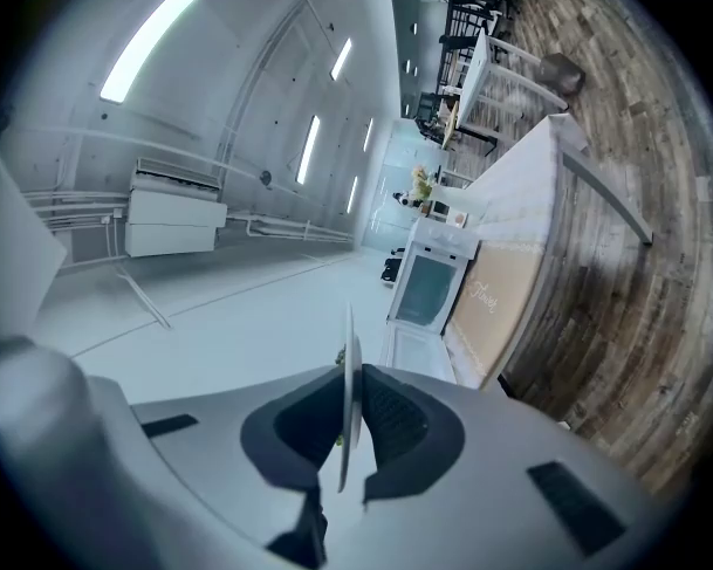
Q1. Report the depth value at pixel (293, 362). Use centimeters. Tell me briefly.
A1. Its depth is about 80 centimeters.

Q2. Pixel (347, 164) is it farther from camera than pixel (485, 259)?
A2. yes

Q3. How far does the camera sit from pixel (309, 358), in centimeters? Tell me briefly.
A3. Roughly 86 centimeters from the viewpoint.

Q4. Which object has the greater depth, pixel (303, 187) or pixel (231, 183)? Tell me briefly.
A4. That's pixel (303, 187).

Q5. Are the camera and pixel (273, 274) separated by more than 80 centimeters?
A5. yes

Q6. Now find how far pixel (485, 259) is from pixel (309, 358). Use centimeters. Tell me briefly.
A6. Approximately 89 centimeters.

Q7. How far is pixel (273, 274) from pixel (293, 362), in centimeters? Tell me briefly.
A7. About 136 centimeters, straight-line.

